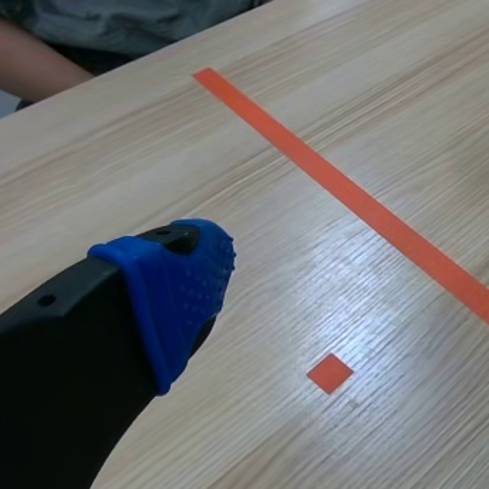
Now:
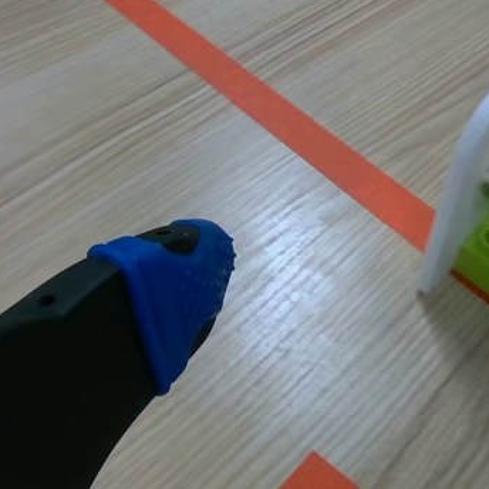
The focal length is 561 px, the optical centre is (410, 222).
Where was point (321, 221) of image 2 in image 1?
[345, 235]
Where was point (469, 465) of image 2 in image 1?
[416, 364]
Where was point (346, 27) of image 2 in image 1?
[371, 117]
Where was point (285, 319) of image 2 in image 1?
[320, 287]
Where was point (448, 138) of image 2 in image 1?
[428, 187]
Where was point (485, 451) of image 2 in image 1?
[425, 358]
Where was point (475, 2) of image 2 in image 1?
[460, 97]
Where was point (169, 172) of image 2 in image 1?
[260, 206]
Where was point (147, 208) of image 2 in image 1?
[247, 226]
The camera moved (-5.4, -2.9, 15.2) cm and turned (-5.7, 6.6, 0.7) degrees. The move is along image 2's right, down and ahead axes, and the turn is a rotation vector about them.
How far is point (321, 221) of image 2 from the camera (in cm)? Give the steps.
Same point in image 1: (345, 235)
Lens distortion: small
With the camera's turn undone = (345, 235) rotated by (5.7, -6.6, -0.7) degrees = (278, 180)
Parallax in x = 278 - 321 = -43 px
Pixels from centre = 278 - 410 = -132 px
Depth = (focal length * move right - pixels from centre * move ahead) / parallax = (561 * (-5.4) - (-132) * 15.2) / (-43) = (-3029.4 - (-2006.4)) / (-43) = -1023 / (-43) = 23.8 cm
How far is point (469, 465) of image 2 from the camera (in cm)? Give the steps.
Same point in image 1: (416, 364)
Lens distortion: small
With the camera's turn undone = (416, 364) rotated by (5.7, -6.6, -0.7) degrees = (353, 307)
Parallax in y = 307 - 465 = -158 px
Pixels from centre = 307 - 222 = 85 px
Depth = (focal length * move down - pixels from centre * move ahead) / parallax = (561 * (-2.9) - 85 * 15.2) / (-158) = (-1626.9 - 1292) / (-158) = -2918.9 / (-158) = 18.5 cm
